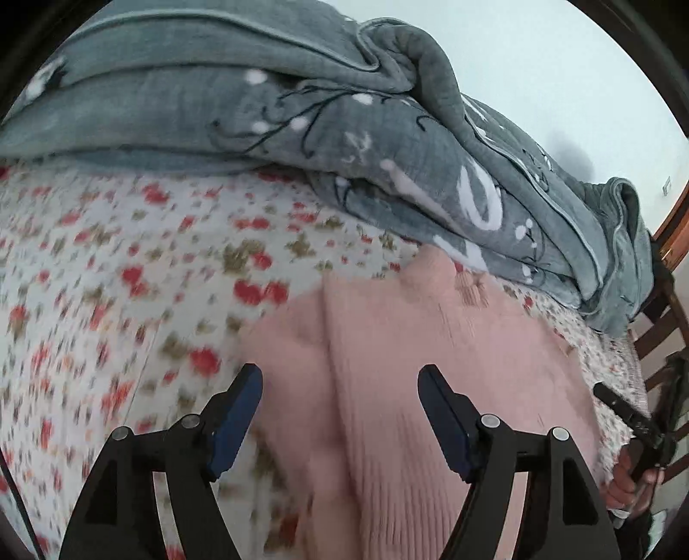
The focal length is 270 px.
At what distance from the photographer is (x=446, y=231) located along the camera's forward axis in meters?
0.288

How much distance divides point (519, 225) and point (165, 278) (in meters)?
0.393

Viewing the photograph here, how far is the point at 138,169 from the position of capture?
0.654ft

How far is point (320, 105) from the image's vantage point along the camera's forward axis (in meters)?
0.188

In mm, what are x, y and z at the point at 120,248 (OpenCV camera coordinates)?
(-172, -40, 153)

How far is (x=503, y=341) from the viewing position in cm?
22.7

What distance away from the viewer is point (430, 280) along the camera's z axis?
0.748ft

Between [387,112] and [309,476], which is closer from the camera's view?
[309,476]

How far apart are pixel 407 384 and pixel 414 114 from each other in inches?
9.56

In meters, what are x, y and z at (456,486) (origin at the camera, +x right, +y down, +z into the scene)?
(0.063, 0.101, 0.107)

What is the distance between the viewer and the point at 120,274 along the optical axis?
142 millimetres

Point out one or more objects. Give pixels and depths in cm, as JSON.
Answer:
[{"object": "grey blanket", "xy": [302, 107], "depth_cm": 18.6}, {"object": "thin cotton-looking bedsheet", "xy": [130, 259], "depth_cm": 15.3}, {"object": "pink ribbed sweater", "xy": [402, 359], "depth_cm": 16.3}]

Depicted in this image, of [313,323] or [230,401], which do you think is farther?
[313,323]

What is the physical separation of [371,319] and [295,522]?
136mm

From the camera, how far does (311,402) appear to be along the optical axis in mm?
125

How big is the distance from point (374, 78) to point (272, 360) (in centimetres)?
27.4

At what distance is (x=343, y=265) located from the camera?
23.2 centimetres

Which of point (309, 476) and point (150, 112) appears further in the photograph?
point (150, 112)
